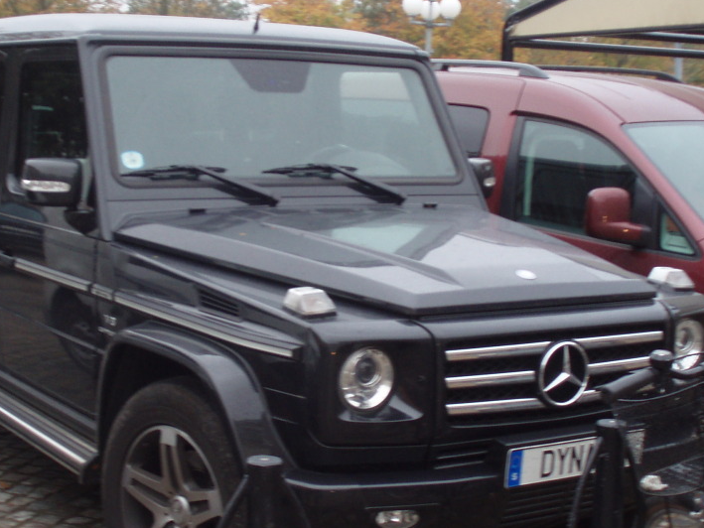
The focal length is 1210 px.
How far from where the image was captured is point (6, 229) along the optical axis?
17.0 ft

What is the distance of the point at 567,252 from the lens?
4.43 m

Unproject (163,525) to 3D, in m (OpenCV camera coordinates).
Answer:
(-0.62, 0.86, 3.96)

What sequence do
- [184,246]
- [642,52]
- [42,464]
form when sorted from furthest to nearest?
[642,52], [42,464], [184,246]

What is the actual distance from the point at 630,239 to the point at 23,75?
2.94 metres

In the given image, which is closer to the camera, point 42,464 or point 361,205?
point 361,205

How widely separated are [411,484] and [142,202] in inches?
64.1

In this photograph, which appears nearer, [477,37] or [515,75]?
[515,75]

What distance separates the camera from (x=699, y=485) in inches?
132

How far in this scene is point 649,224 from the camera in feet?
19.7

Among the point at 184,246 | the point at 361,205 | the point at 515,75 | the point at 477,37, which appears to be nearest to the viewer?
the point at 184,246

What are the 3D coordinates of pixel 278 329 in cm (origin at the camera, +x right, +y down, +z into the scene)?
(-22, 19, 361)

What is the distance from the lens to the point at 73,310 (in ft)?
15.2

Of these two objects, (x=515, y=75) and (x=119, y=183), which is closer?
(x=119, y=183)

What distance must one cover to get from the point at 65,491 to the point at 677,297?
293 centimetres

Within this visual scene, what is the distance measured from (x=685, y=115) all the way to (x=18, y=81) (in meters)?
3.50

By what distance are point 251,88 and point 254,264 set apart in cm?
124

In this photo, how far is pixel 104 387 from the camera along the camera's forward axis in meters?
4.24

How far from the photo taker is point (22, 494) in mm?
5535

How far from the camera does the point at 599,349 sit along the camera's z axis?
3.93m

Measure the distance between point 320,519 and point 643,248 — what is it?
120 inches

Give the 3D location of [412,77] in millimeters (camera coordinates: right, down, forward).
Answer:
(272, -841, 5520)

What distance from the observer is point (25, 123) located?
16.9ft
